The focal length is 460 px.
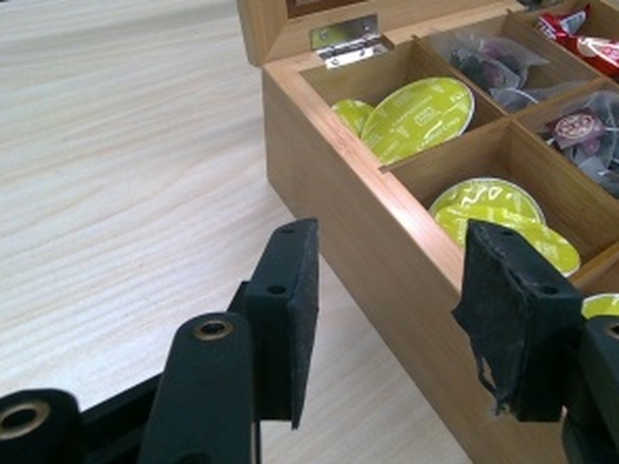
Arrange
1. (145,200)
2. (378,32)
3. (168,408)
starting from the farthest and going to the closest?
(145,200), (378,32), (168,408)

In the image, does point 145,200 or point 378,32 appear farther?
point 145,200

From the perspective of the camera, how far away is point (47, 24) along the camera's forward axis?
1.167 feet

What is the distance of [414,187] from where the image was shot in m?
0.184

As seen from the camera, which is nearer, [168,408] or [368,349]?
[168,408]

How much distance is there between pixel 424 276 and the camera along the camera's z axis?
152 millimetres

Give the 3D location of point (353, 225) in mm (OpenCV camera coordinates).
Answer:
(18, -3, 186)

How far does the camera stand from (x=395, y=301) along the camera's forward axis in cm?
17.9

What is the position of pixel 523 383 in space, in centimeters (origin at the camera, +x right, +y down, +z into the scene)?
(3.6, 2.6, 7.3)

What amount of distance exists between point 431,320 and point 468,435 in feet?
0.164

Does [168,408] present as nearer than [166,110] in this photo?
Yes

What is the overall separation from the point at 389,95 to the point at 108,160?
0.533 ft

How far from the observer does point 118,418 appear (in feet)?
0.221

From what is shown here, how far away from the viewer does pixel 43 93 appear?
0.306 meters

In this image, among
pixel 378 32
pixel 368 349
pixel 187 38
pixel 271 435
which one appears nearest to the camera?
pixel 271 435

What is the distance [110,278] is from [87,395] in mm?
55

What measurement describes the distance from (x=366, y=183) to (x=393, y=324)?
6.3 centimetres

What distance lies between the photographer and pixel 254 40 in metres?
0.204

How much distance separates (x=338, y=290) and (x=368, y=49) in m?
0.118

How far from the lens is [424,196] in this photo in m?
0.190

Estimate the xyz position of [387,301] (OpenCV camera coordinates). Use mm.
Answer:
(32, 29, 186)

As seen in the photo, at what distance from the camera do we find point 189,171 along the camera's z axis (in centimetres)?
26.7

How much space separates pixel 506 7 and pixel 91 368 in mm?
279
